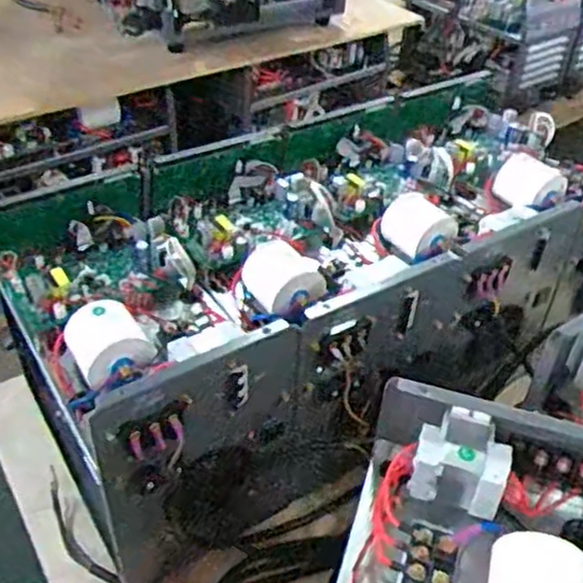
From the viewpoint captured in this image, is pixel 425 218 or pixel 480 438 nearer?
pixel 480 438

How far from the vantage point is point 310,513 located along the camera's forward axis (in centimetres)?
81.6

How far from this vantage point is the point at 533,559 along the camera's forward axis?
1.728 feet

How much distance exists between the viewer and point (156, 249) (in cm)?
78.1

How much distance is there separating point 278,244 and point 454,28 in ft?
3.53

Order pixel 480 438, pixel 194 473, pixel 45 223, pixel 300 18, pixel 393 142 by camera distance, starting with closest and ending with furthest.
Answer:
pixel 480 438, pixel 194 473, pixel 45 223, pixel 393 142, pixel 300 18

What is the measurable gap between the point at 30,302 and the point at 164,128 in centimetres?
49.3

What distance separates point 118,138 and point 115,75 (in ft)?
0.48

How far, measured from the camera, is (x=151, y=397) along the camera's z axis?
578 mm

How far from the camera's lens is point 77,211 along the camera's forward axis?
781 millimetres

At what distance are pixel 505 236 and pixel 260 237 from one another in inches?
11.45

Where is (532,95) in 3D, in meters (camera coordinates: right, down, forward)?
(0.564, -0.459, 1.579)

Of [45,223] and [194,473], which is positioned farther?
[45,223]

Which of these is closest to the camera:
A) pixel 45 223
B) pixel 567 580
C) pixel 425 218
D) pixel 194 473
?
pixel 567 580

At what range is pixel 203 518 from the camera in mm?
721

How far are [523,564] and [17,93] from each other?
81.7 centimetres

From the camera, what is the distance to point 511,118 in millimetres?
1088

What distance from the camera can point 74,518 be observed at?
77.9 centimetres

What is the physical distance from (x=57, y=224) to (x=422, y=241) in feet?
1.43

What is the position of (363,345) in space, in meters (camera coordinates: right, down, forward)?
(0.074, 0.056, 0.700)

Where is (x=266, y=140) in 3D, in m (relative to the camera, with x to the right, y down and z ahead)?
(-0.034, -0.207, 0.919)

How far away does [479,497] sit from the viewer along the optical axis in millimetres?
566

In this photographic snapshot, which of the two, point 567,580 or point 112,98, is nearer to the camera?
point 567,580
